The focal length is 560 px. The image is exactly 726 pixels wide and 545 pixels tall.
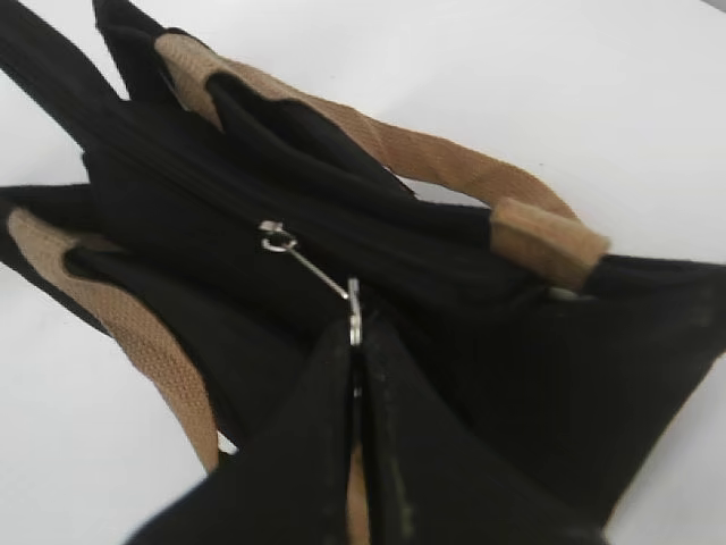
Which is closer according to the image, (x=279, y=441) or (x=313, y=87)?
(x=279, y=441)

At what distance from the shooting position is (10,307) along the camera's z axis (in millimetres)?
423

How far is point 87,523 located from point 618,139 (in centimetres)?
39.6

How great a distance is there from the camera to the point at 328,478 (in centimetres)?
6.7

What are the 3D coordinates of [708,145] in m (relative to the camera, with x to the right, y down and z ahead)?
(0.187, -0.058, 0.307)

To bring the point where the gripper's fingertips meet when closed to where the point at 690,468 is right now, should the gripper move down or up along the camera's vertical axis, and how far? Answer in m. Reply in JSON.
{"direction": "down", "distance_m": 0.073}

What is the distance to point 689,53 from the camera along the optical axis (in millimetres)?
325

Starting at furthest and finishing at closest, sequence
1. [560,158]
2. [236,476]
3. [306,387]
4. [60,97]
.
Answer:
[560,158]
[60,97]
[306,387]
[236,476]

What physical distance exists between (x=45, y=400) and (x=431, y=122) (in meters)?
0.324

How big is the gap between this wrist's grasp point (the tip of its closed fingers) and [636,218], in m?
0.242

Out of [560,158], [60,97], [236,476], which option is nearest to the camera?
[236,476]

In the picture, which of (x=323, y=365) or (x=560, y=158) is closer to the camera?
(x=323, y=365)

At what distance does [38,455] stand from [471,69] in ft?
1.262

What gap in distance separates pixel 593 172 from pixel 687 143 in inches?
1.99

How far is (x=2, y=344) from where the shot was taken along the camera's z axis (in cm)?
41.5

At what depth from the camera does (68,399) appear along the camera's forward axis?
382mm

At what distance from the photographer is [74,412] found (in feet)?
1.237

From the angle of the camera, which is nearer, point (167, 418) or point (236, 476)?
point (236, 476)

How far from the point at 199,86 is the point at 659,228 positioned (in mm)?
248

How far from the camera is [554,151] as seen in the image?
331 millimetres

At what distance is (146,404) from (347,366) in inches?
12.16

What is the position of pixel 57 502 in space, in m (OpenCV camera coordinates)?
(-0.198, 0.161, 0.360)

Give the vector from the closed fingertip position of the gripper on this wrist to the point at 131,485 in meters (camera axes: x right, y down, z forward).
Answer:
(-0.144, 0.119, 0.226)

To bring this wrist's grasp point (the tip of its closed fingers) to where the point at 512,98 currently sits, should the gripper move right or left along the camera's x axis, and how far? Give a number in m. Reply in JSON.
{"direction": "right", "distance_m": 0.093}

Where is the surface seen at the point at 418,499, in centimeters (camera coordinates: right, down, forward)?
(0.6, 2.7, 6.2)

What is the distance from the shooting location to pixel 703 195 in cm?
30.0

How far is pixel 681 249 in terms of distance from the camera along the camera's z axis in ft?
0.969
